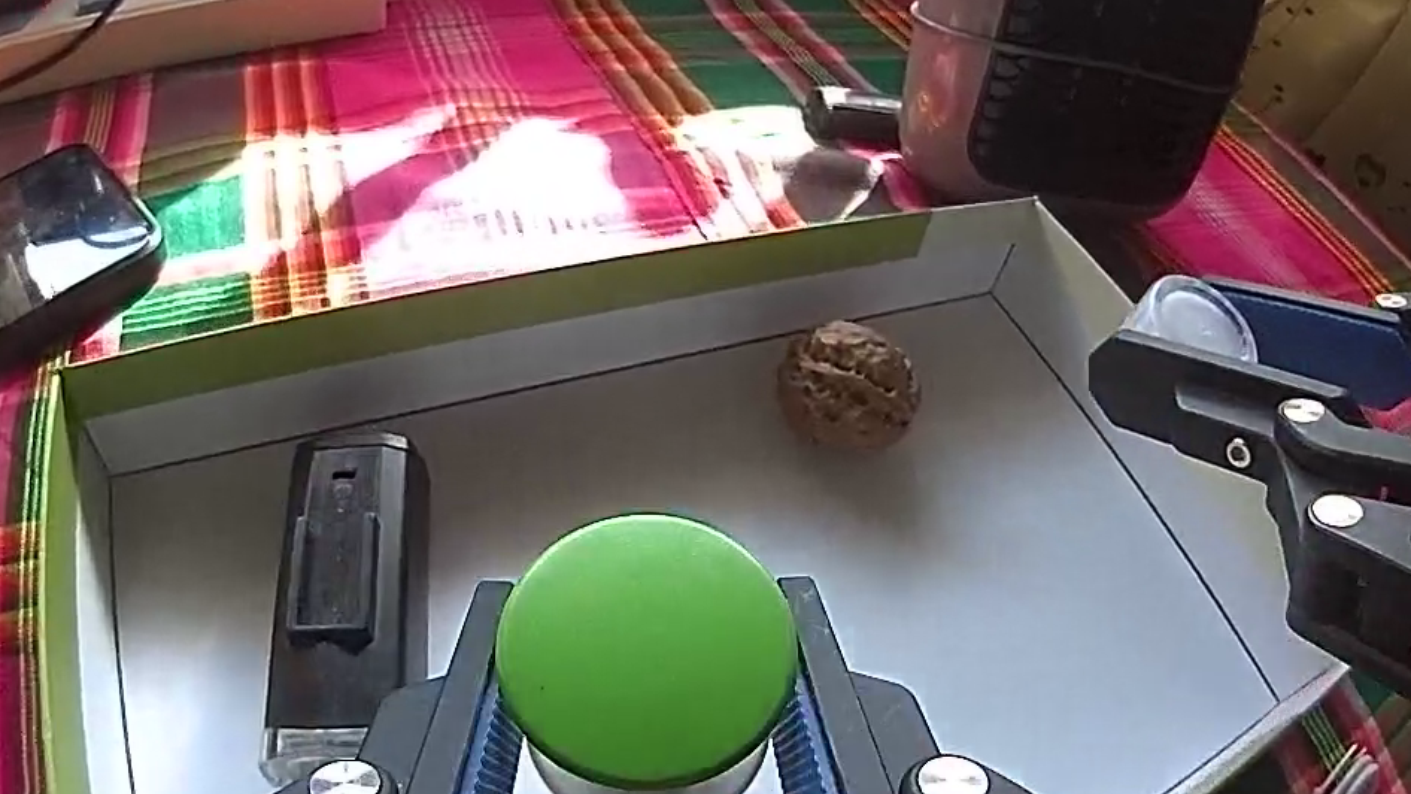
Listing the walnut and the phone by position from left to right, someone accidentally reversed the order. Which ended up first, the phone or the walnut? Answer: the walnut
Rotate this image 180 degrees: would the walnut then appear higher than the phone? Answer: yes
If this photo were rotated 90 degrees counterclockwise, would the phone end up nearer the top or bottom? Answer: bottom
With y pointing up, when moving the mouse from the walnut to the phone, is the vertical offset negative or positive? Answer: positive
